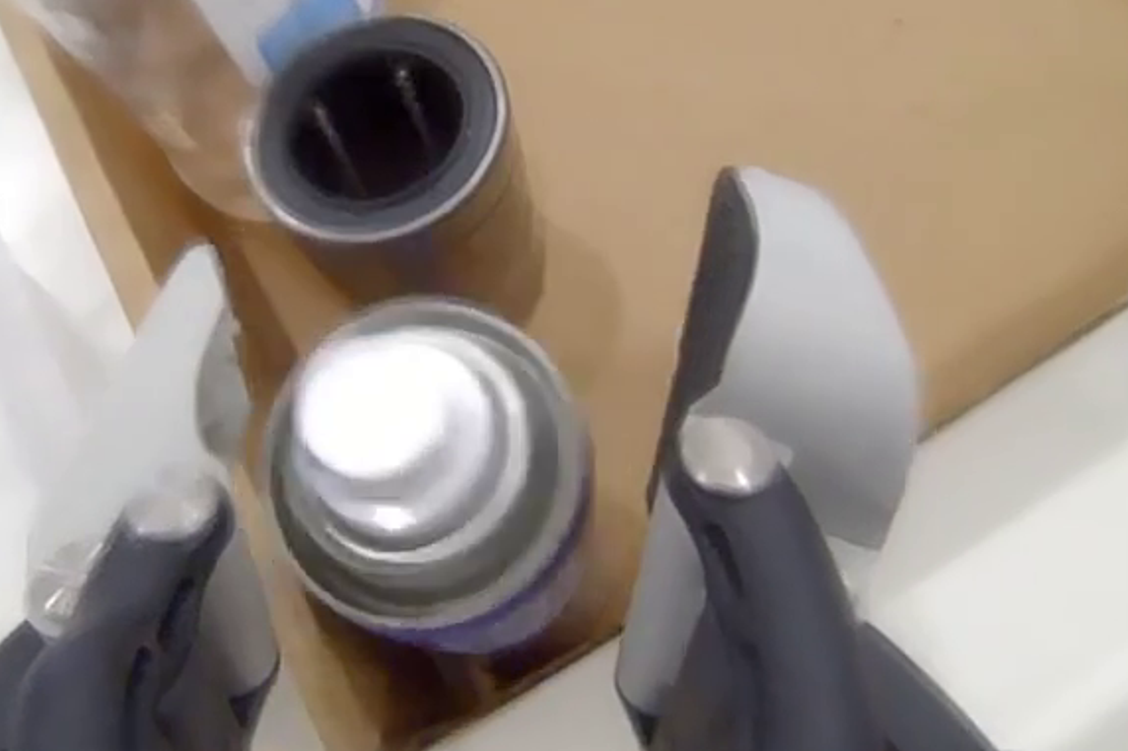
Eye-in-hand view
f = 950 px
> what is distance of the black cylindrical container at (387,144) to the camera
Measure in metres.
Its depth is about 0.191 metres.
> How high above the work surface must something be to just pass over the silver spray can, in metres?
It reaches 0.114 metres.
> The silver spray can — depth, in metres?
Maybe 0.108 metres.
